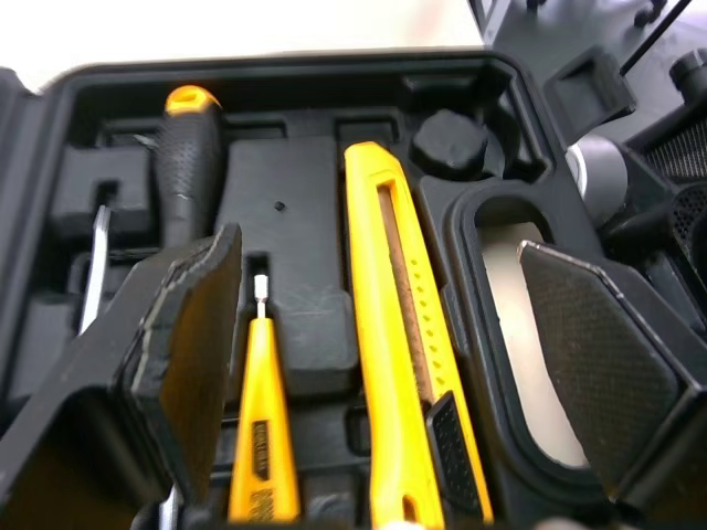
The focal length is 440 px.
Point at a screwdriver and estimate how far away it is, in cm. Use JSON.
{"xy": [188, 154], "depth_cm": 15.2}
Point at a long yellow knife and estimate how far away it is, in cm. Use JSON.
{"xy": [402, 321], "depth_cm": 13.0}
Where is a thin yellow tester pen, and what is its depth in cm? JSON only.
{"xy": [261, 420], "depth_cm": 12.0}
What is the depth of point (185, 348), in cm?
6.2
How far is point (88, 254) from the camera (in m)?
0.148
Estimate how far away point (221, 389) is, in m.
0.080
